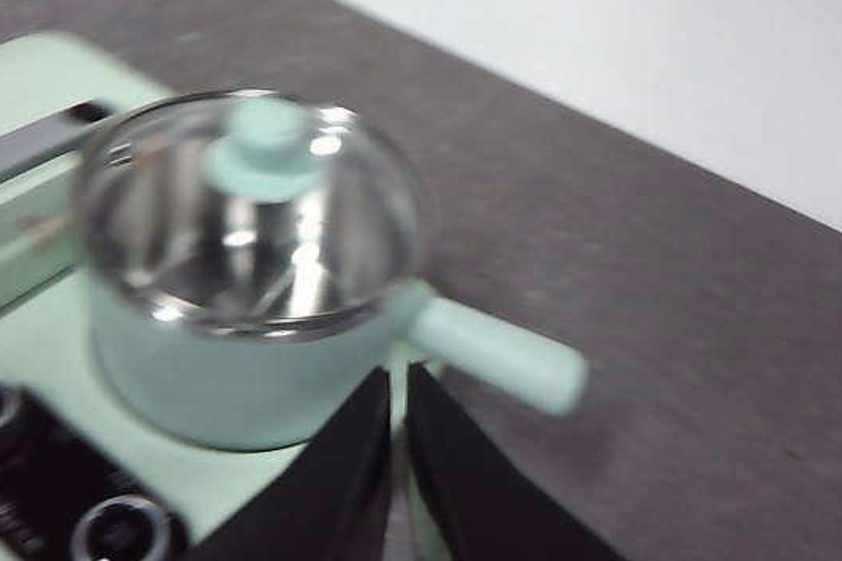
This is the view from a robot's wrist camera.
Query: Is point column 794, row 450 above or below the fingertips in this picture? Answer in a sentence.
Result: In the picture, point column 794, row 450 is below the fingertips.
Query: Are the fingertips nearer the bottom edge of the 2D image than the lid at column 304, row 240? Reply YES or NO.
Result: YES.
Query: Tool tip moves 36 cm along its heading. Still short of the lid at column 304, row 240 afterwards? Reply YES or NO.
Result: NO
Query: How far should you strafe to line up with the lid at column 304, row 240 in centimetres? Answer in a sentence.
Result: Lining my fingers up with the lid at column 304, row 240 takes a sideways move of 5 cm left.
